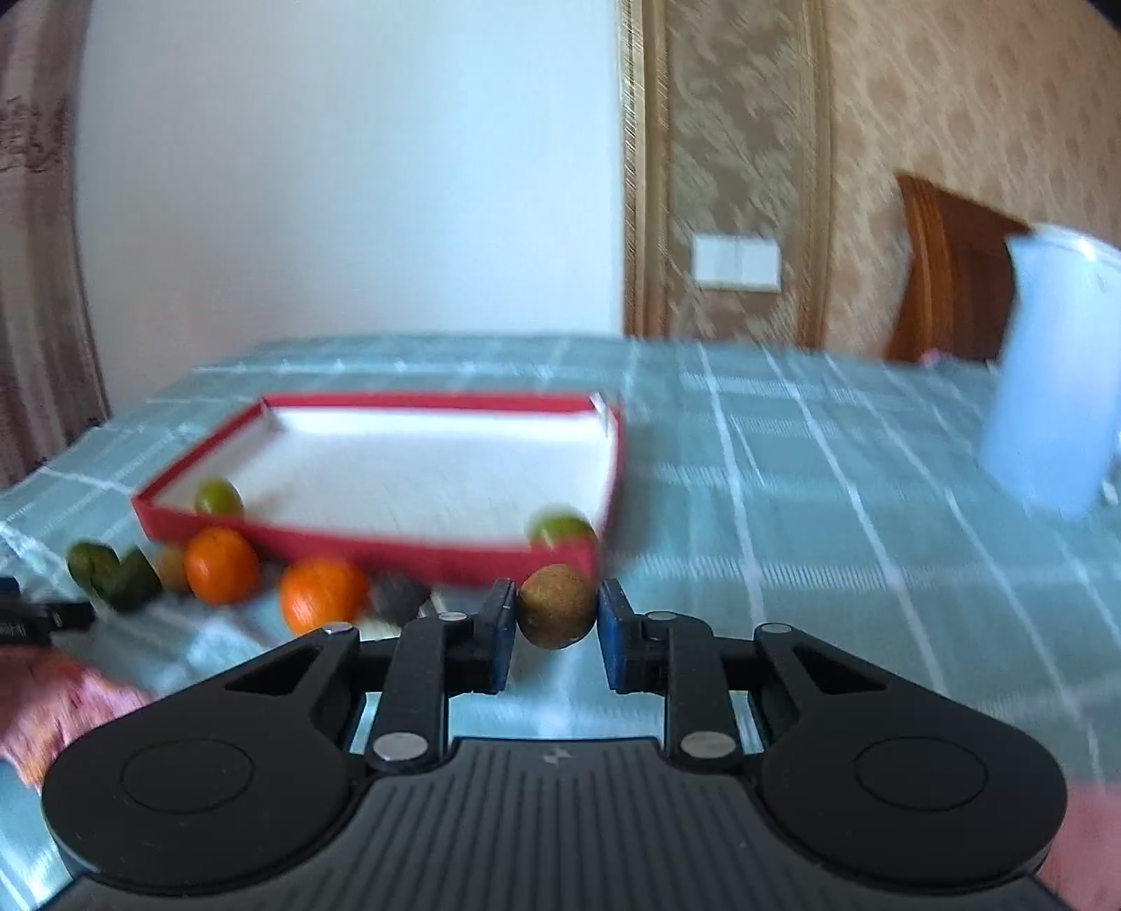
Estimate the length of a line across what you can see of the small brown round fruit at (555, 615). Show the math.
Real span ≈ 2.1 cm
Endpoints: (555, 564), (555, 649)
Span in the image = 649 − 564 = 85 px
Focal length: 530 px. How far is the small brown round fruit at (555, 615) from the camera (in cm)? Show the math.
Distance from the camera = focal length × real span ÷ span in the image = 530 × 2.1 ÷ 85 = 13.1 cm
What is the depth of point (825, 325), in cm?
97.6
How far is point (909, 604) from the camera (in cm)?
23.3
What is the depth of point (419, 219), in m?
0.872
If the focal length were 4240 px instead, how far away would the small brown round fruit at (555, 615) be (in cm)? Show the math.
Distance from the camera = focal length × real span ÷ span in the image = 4240 × 2.1 ÷ 85 = 104.8 cm
